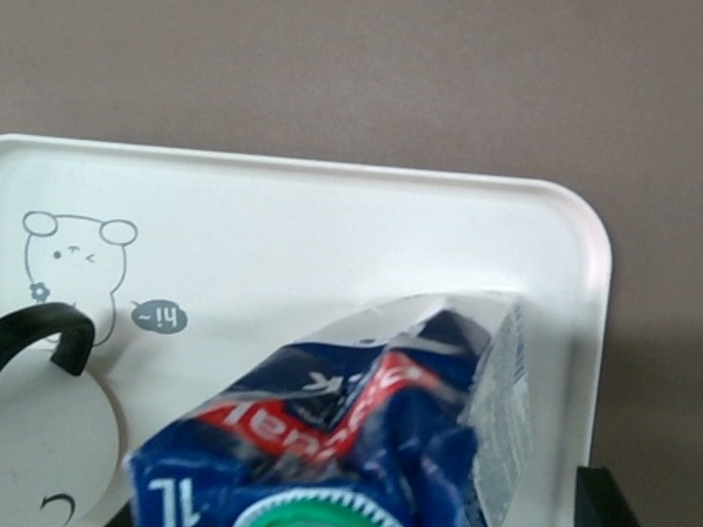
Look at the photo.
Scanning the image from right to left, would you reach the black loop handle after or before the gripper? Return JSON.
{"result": "after"}
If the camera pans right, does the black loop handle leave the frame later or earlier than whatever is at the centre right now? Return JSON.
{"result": "earlier"}
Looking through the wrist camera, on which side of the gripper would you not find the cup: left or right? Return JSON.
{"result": "right"}
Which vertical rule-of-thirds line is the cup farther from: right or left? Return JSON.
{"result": "right"}
